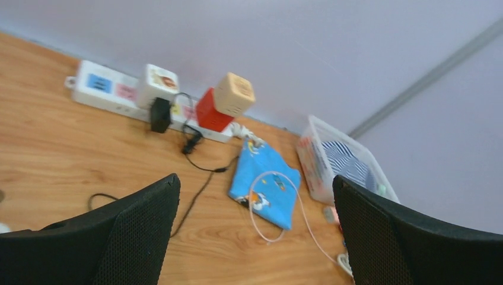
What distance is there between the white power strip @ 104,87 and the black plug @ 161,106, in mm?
100 millimeters
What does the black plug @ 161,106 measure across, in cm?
3.5 centimeters
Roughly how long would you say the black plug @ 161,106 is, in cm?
5.8 centimeters
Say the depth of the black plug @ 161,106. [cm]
42.3 centimeters
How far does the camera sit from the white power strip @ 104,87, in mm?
420 millimeters
